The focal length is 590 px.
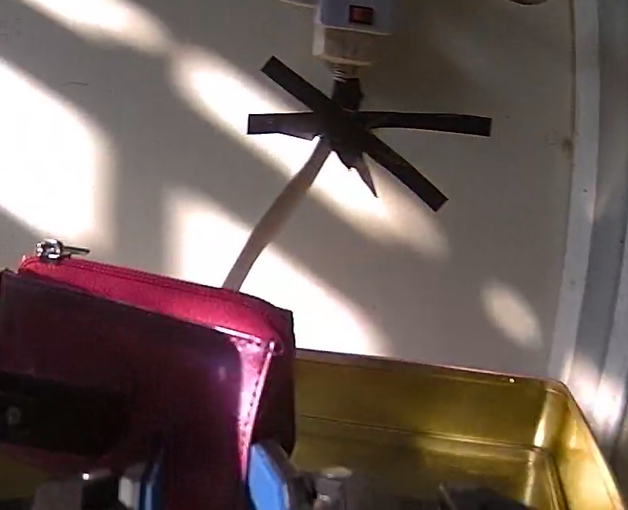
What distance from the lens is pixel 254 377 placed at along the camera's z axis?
12.9cm

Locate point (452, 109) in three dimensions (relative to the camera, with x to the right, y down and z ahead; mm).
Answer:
(136, -141, 548)

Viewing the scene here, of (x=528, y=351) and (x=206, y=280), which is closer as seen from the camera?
(x=206, y=280)

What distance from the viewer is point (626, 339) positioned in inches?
21.15

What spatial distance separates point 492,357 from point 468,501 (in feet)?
1.768

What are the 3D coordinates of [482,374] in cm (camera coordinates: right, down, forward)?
(12.9, 8.7, 42.6)

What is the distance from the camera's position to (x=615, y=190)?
1.778ft

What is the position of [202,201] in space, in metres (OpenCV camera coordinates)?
(-0.099, -0.048, 0.519)

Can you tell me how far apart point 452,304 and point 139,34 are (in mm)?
392

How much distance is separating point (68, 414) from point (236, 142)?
41.8cm

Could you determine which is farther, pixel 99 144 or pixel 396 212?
pixel 396 212

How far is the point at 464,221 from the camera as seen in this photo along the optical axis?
567 millimetres

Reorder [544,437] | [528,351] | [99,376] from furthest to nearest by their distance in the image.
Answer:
[528,351]
[544,437]
[99,376]

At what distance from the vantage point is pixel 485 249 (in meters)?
0.575

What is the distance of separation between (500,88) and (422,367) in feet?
0.970

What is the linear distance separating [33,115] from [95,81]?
65mm

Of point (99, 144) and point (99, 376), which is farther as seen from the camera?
point (99, 144)

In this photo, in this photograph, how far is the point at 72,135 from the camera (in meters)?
0.489

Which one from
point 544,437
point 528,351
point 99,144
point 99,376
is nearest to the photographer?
point 99,376

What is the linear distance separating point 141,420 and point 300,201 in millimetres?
412

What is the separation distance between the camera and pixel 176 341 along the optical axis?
133 mm

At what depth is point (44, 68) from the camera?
0.475 meters

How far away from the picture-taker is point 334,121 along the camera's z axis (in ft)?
1.719
